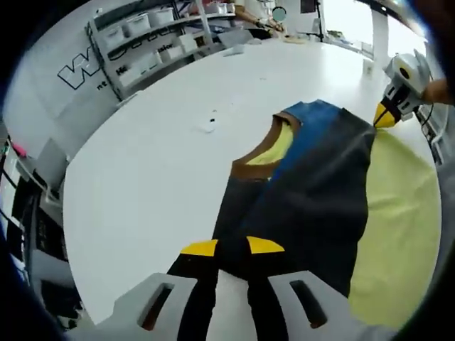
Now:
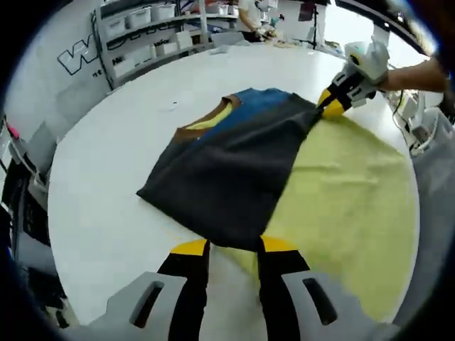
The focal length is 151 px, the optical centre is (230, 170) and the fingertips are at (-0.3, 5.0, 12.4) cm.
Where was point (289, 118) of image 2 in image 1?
[354, 144]
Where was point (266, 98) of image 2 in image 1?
[320, 115]
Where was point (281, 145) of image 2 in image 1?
[354, 180]
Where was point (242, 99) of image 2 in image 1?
[299, 118]
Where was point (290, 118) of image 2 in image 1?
[354, 143]
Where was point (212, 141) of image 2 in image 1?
[288, 182]
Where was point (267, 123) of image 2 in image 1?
[335, 151]
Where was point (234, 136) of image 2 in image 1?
[310, 173]
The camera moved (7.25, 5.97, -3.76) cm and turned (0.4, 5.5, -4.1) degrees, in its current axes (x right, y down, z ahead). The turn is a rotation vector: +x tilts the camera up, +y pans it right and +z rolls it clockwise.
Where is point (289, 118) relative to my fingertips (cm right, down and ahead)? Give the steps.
Same point in image 1: (354, 144)
Lens distortion: too large to triangulate
Depth ~ 22.1 cm
Right of the camera ~ 9.6 cm
Down from the camera ~ -8.3 cm
From the fingertips = (right, down, depth) - fingertips = (9.6, -8.3, 22.1) - (-0.3, 5.0, 12.4) = (9.9, -13.3, 9.7) cm
If I closed now, would that point be between the fingertips? no
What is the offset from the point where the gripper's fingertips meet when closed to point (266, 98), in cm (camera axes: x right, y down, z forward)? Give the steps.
Same point in image 1: (320, 115)
Lens distortion: too large to triangulate
Depth ~ 27.5 cm
Right of the camera ~ 7.4 cm
Down from the camera ~ -14.6 cm
From the fingertips = (right, down, depth) - fingertips = (7.4, -14.6, 27.5) - (-0.3, 5.0, 12.4) = (7.7, -19.6, 15.1) cm
If I closed now, would that point be between the fingertips? no
